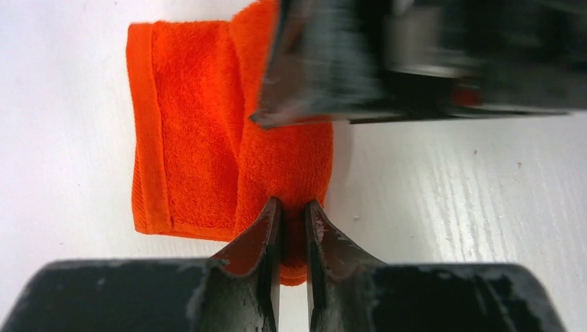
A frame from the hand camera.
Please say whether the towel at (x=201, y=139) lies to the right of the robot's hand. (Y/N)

N

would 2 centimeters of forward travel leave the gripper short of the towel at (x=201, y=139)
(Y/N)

Y

